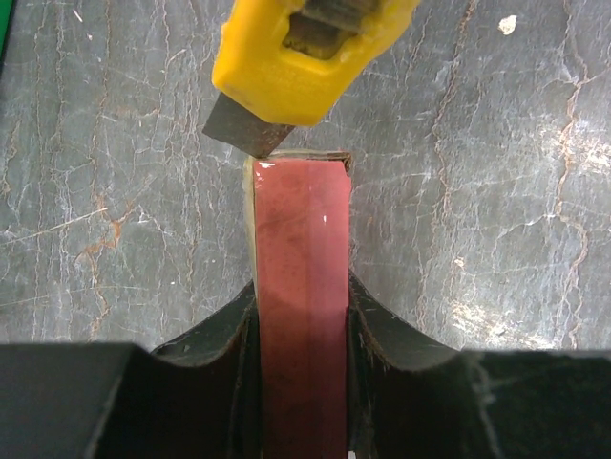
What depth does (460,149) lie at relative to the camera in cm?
15.9

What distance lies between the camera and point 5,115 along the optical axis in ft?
0.72

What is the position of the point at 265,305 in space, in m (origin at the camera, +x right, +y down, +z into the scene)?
(-0.012, 0.019, 0.096)

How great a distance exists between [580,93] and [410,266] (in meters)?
0.10

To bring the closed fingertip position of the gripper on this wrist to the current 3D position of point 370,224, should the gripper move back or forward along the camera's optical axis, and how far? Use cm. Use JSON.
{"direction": "forward", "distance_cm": 2.4}

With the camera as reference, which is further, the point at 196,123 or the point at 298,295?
the point at 196,123

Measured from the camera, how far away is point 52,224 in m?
0.22

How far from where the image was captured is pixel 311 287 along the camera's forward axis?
96 millimetres

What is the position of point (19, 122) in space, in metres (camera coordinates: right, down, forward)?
(-0.171, -0.063, 0.218)

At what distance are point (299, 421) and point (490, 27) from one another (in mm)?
160

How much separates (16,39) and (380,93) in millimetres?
207

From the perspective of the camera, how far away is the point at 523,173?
15.4 cm

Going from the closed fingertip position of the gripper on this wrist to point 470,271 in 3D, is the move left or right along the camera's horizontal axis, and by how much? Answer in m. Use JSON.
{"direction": "right", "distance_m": 0.072}

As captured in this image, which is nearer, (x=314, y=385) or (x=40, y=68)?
(x=314, y=385)

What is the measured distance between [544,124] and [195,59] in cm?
16.1

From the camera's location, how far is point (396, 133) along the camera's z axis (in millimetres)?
164

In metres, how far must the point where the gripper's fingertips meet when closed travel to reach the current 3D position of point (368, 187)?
0.05

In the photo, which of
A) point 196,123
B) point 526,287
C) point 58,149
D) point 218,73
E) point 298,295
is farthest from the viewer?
point 58,149

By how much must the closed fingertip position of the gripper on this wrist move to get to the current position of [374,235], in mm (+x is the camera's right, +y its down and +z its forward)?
(32, -17, 24)

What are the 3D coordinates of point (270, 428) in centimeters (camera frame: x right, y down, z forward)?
(-1.1, 5.2, 9.8)

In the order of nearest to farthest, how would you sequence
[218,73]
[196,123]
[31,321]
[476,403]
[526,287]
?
[476,403] < [218,73] < [526,287] < [196,123] < [31,321]

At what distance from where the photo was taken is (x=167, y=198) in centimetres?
19.9

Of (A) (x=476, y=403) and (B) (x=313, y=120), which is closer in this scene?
(A) (x=476, y=403)

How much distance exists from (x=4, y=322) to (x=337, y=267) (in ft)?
0.86

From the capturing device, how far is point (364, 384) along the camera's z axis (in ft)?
0.25

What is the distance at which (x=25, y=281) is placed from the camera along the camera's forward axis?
235 mm
